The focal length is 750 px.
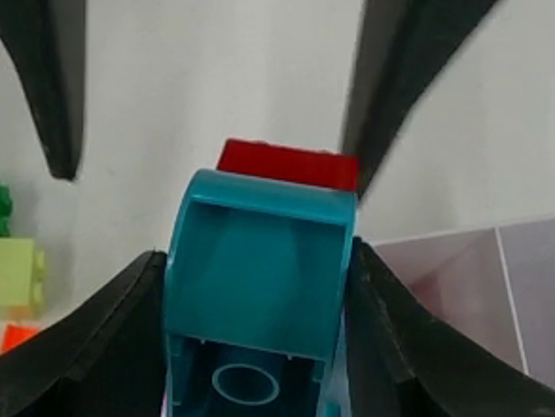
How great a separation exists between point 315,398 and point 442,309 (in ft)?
0.718

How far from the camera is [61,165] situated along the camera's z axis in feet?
0.609

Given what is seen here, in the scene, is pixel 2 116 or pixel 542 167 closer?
pixel 2 116

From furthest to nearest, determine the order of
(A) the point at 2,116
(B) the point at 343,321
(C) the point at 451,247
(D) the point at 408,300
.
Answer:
(A) the point at 2,116, (C) the point at 451,247, (B) the point at 343,321, (D) the point at 408,300

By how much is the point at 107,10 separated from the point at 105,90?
2.14 inches

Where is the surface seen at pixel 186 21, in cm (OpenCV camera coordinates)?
(-5.5, -11.3, 44.7)

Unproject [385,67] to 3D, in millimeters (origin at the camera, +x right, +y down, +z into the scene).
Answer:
(24, -31, 164)

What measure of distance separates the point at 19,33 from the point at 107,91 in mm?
272

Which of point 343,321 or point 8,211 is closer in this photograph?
point 343,321

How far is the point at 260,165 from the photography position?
16.9 centimetres

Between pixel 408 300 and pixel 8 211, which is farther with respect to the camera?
pixel 8 211

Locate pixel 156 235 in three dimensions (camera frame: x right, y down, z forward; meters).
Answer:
(-0.063, 0.014, 0.394)

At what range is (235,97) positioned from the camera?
17.14 inches

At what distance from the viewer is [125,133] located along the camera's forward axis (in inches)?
16.21

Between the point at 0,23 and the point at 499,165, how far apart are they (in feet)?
1.186

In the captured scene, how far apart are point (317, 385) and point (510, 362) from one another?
0.174 m

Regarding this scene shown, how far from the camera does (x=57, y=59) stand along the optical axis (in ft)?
0.527

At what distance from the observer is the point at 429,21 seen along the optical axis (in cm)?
15.0

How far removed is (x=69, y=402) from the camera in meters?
0.078

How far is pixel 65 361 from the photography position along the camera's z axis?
0.299ft

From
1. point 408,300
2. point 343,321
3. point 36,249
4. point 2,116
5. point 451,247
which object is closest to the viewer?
point 408,300

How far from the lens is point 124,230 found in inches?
15.40

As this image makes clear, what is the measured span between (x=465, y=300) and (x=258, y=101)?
0.175 m
